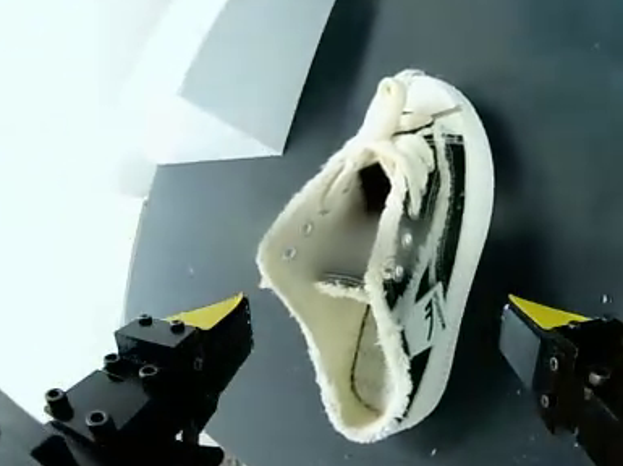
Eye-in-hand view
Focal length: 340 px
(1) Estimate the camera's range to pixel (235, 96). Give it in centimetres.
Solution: approximately 31.6 cm
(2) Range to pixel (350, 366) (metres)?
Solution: approximately 0.232 m
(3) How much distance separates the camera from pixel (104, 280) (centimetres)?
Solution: approximately 127.4 cm
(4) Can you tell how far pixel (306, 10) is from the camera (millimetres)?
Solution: approximately 363 mm
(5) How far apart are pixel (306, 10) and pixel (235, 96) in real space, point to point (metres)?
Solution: approximately 0.162 m
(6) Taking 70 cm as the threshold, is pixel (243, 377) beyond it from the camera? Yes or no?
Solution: no
